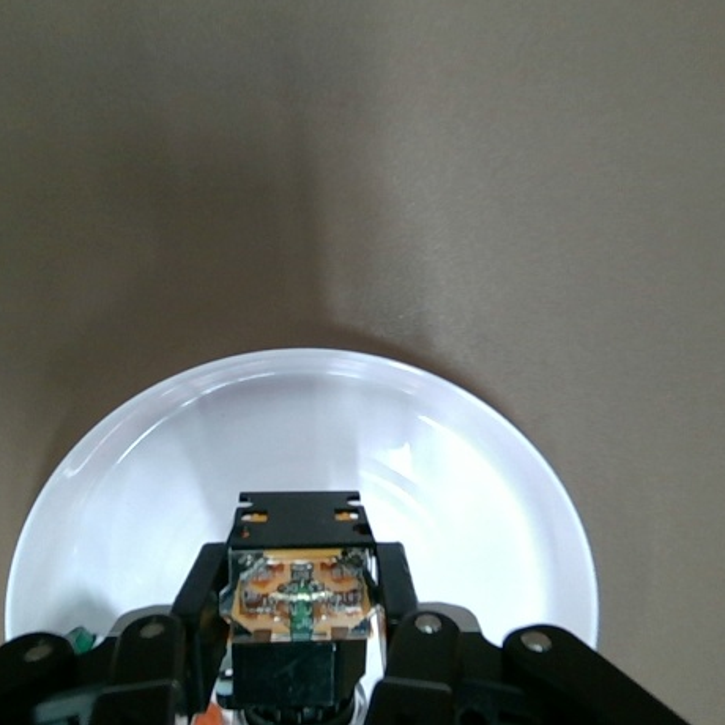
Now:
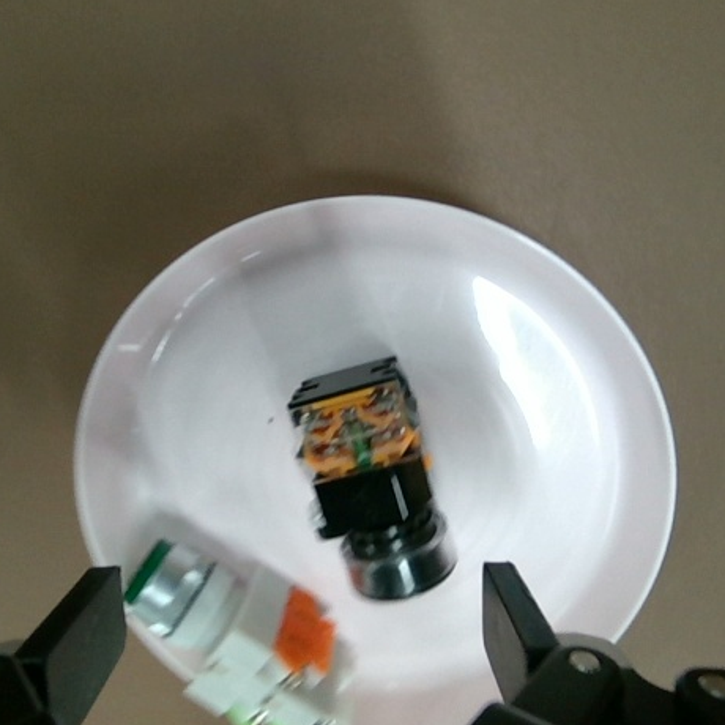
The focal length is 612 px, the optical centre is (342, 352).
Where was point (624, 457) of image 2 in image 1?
hidden
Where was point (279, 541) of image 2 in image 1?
hidden
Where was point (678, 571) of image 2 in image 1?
out of view
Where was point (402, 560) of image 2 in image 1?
out of view
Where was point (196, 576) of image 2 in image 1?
hidden
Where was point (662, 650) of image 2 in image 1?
out of view
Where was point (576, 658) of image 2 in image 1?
on the gripper
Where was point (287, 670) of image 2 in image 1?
out of view
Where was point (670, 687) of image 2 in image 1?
on the gripper
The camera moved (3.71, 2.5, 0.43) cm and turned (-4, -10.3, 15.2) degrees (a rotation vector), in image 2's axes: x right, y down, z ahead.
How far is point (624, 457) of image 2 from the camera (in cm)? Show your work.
In image 1: hidden, so can't triangulate
Depth by eye ~ 18.8 cm
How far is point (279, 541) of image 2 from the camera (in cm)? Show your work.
In image 1: hidden, so can't triangulate
Depth by eye ~ 21.2 cm
